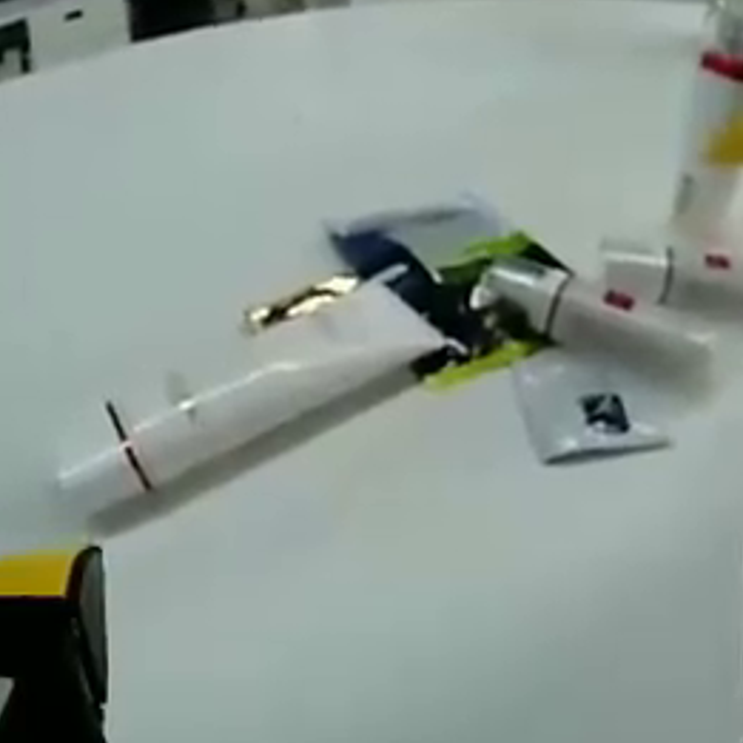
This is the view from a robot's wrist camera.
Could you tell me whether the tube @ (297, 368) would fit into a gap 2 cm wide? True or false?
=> false
